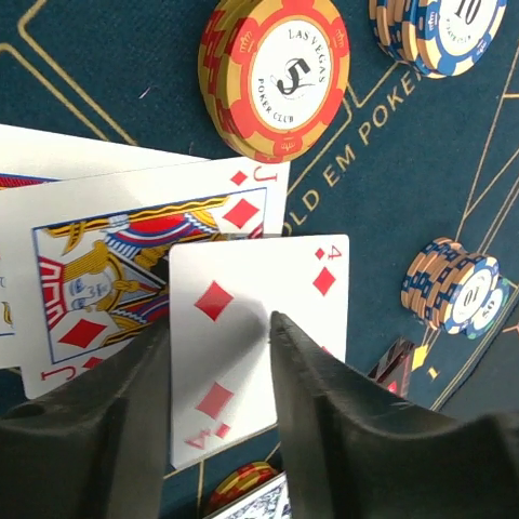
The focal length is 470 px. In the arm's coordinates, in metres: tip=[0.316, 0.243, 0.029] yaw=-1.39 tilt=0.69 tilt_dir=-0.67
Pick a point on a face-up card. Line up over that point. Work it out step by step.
Face-up card: at (239, 280)
Where the gripper would land: (217, 349)
Gap right in the image ≈ 0.008 m
Gap up in the image ≈ 0.021 m
Image right, in the arm's axes = (cos(yaw), sin(yaw)) = (cos(-1.39), sin(-1.39)) = (0.180, -0.984)
Image up, in the arm's axes = (-sin(yaw), cos(yaw)) = (0.984, 0.180)
Move = gap right × image right + gap up × image up = 0.008 × (0.180, -0.984) + 0.021 × (0.984, 0.180) = (0.022, -0.004) m
Goal = tip + move = (0.316, 0.243) + (0.022, -0.004) = (0.338, 0.239) m
Length of the move = √(0.022² + (-0.004)²) = 0.022 m
Already lined up (within 0.02 m)? 0.022 ≥ 0.02, so no
